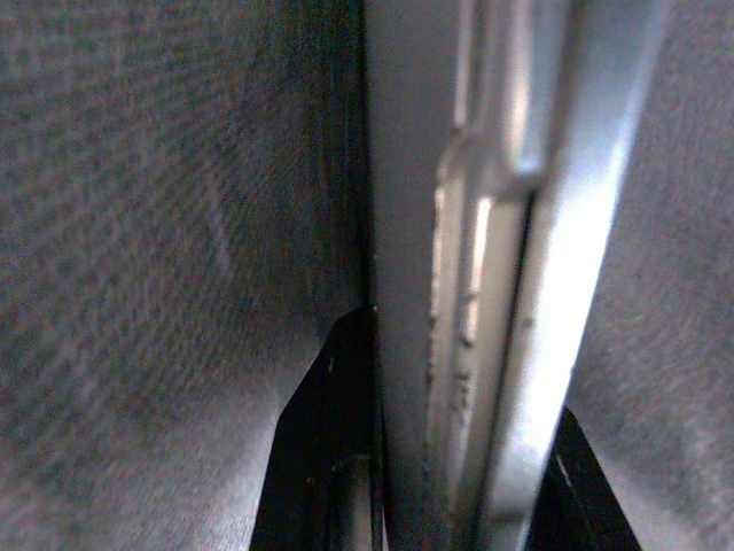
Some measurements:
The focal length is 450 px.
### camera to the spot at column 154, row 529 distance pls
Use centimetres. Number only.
6.8

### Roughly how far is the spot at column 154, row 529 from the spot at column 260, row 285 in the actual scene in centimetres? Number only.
4.3

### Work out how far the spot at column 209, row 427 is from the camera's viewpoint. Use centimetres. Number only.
7.5

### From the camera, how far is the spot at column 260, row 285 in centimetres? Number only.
8.5

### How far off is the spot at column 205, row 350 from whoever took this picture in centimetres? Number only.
7.2

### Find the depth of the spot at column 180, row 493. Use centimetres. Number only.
7.4

